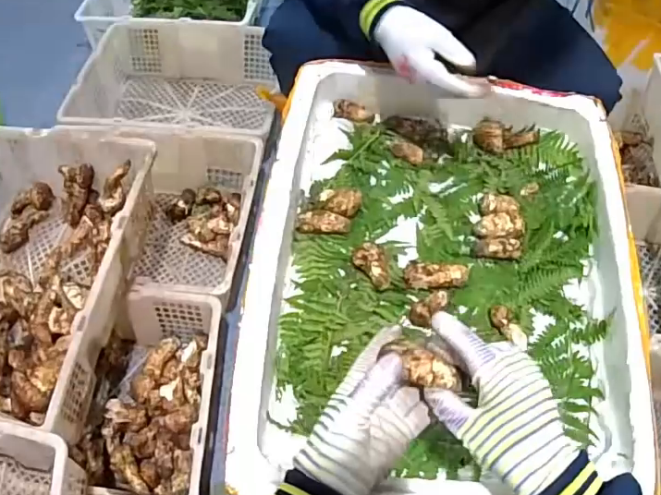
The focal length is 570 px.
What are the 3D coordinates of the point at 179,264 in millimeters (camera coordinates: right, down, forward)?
(-309, 29, 1137)

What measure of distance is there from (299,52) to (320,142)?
0.159 meters

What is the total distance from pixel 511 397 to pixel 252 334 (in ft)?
0.897

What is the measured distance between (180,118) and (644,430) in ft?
3.944

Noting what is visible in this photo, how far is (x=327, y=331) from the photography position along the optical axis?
0.672 m

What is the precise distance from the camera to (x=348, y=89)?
79.5cm

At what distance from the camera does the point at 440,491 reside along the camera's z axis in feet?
1.575

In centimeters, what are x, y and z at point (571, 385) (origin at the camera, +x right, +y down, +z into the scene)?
(29.4, 16.4, 63.3)

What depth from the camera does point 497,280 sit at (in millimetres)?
703

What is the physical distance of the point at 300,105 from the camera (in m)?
0.744

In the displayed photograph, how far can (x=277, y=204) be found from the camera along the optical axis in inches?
26.11

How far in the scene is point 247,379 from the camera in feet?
1.781

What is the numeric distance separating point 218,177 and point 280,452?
0.789 meters

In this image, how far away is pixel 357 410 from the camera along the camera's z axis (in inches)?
16.69

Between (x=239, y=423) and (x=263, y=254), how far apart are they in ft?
0.624

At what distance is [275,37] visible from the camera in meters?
0.849

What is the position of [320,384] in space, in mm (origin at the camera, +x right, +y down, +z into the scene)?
(-12, 155, 631)
